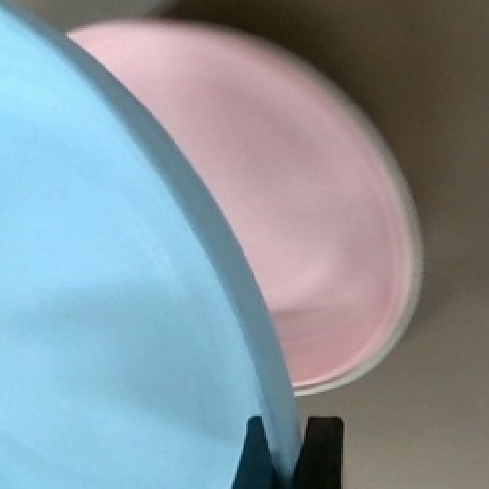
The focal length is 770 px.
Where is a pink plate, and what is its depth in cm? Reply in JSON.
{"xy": [298, 172], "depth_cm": 31.5}
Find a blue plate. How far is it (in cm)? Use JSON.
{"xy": [14, 316], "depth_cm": 20.7}
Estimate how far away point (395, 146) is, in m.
0.318
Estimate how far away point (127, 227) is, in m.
0.182
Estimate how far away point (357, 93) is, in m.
0.312
